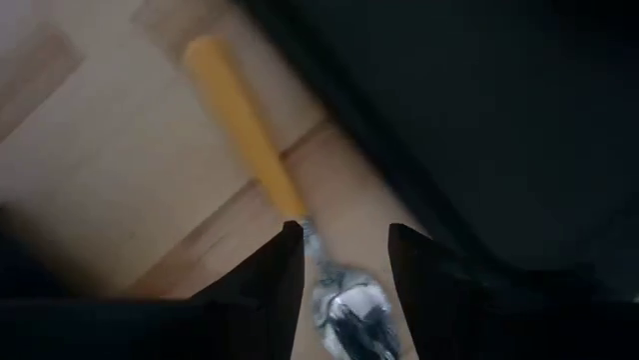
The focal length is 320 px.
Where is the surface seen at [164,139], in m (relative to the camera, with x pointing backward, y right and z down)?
(-0.164, -0.080, -0.022)

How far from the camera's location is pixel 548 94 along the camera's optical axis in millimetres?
169

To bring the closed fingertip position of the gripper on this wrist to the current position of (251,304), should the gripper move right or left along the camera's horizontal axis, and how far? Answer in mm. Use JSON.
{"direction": "left", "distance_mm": 22}

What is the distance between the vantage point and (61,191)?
0.166 m

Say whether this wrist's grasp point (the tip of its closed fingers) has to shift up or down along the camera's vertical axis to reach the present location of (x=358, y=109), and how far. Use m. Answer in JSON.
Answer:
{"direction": "up", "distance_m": 0.054}

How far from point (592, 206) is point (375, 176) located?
0.421 feet

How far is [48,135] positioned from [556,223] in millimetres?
278

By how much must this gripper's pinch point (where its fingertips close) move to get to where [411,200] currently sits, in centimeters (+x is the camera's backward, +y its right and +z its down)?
(-5.1, 3.5, -1.0)

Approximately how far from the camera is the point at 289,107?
16.5cm

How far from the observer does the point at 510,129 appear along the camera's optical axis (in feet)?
0.566

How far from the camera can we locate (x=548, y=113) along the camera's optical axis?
6.76 inches

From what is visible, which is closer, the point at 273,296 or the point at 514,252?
the point at 273,296

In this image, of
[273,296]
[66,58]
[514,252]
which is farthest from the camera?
[514,252]

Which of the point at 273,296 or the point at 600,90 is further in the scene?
the point at 600,90

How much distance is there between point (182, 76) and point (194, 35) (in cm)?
2.0

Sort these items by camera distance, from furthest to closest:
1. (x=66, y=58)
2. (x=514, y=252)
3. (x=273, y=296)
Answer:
1. (x=514, y=252)
2. (x=66, y=58)
3. (x=273, y=296)

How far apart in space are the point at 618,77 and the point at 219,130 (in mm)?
212

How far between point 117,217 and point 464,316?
0.176m

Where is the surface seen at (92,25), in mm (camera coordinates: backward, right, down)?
(-149, -107, -73)

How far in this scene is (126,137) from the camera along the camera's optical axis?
0.162m

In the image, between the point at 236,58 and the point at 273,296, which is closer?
the point at 273,296

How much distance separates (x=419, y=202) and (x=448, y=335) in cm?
9.9

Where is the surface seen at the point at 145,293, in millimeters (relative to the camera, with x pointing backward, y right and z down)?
(-183, -101, 63)

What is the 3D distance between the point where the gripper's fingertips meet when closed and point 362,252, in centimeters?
8.3

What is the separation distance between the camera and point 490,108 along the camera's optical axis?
0.169 meters

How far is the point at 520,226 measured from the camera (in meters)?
0.185

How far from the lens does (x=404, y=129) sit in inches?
6.64
